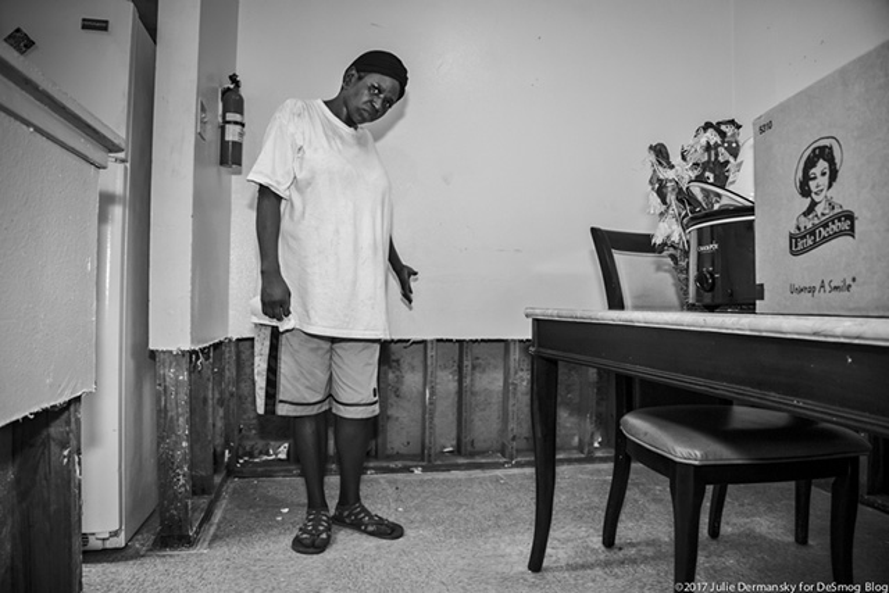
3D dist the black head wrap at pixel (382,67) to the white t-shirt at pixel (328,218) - 0.53 m
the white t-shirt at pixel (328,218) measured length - 0.77 m
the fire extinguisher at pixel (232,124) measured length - 0.35 m
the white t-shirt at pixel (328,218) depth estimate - 2.14 m
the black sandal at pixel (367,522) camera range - 2.16 m
